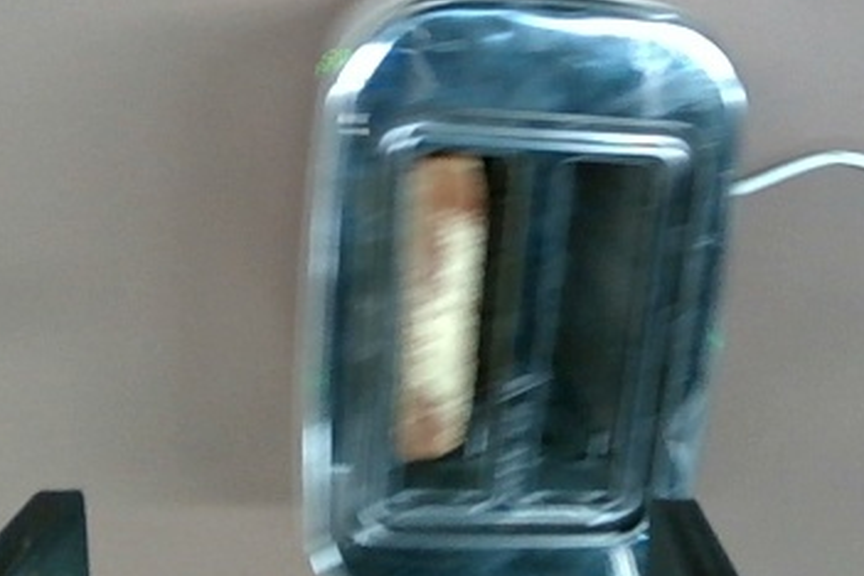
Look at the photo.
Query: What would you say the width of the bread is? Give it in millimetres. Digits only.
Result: 33
